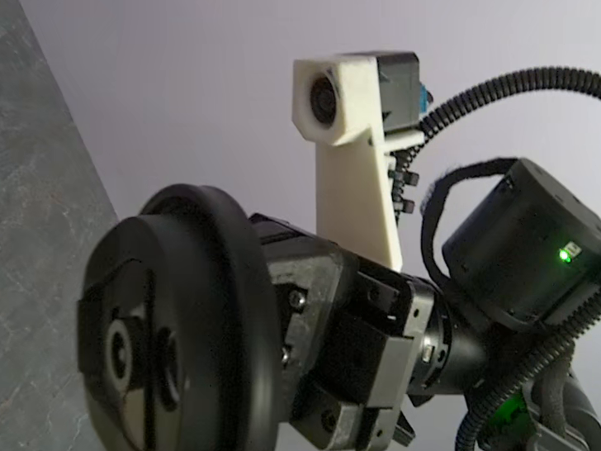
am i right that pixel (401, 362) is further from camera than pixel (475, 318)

Nope

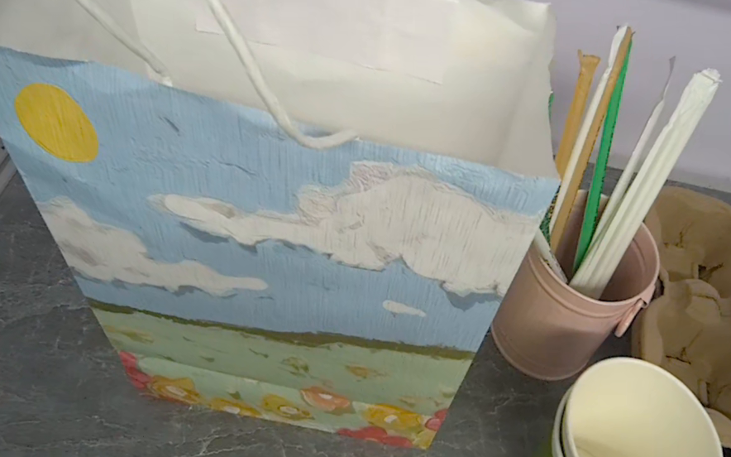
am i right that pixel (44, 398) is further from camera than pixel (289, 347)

Yep

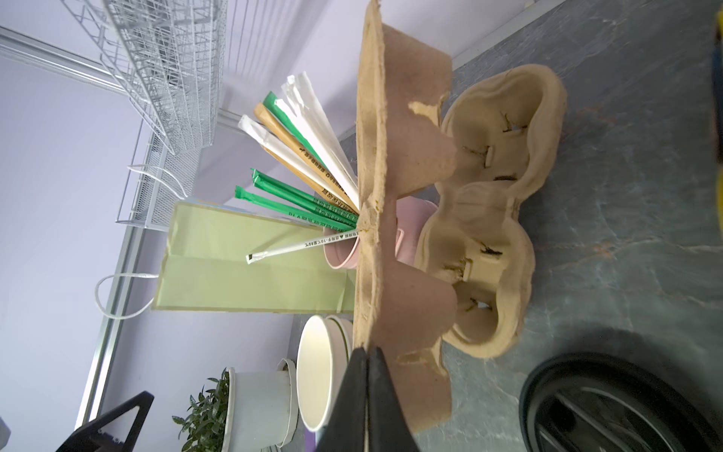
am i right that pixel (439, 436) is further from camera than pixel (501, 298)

Yep

